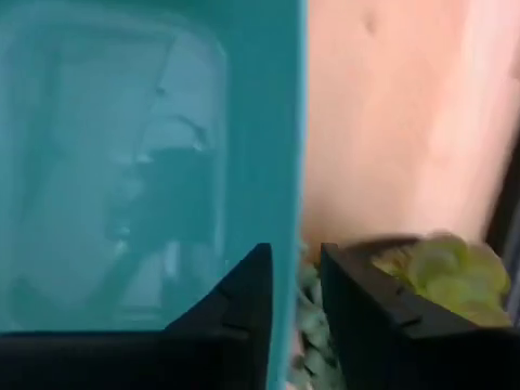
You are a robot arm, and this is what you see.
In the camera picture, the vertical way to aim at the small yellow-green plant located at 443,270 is down.
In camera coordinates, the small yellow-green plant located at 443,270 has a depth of 146 millimetres.
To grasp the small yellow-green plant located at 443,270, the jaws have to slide right.
